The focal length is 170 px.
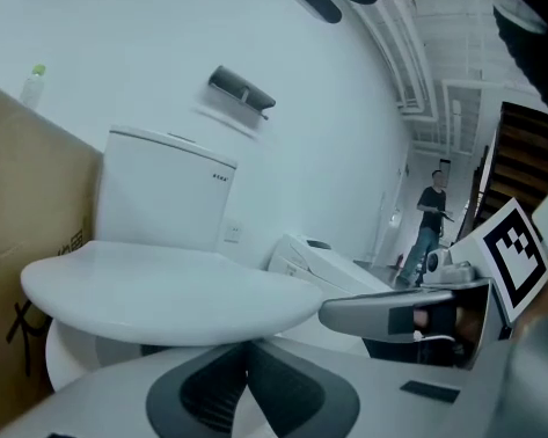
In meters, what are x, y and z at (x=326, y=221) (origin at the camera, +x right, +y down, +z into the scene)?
(0.403, 0.017, 1.363)

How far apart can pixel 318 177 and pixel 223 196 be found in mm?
829

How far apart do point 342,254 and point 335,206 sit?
569 mm

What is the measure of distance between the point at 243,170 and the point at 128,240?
1.919ft

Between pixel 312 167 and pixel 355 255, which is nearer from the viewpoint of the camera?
pixel 312 167

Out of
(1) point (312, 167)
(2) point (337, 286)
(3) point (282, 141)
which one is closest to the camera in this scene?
(2) point (337, 286)

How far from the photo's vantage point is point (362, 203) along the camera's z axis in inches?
68.19

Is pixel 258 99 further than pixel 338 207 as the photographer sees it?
No

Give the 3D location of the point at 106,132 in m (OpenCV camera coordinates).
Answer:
(-0.547, -0.326, 0.414)

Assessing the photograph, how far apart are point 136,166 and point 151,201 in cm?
9.3

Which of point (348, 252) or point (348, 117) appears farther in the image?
point (348, 252)

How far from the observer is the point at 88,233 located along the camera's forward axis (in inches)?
11.49

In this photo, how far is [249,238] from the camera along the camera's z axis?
919mm

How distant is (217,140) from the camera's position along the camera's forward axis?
2.288ft

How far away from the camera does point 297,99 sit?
92.2 cm

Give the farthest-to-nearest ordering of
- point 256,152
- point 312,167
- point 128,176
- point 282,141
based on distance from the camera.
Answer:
point 312,167 → point 282,141 → point 256,152 → point 128,176

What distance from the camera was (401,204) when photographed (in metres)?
2.933

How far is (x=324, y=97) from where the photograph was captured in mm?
1066

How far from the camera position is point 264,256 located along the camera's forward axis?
102.2 cm

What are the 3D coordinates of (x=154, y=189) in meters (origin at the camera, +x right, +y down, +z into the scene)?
(-0.290, -0.083, 0.374)

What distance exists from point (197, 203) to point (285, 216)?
2.174 feet

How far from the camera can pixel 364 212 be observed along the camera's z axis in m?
1.827

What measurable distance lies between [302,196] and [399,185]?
2.309 meters
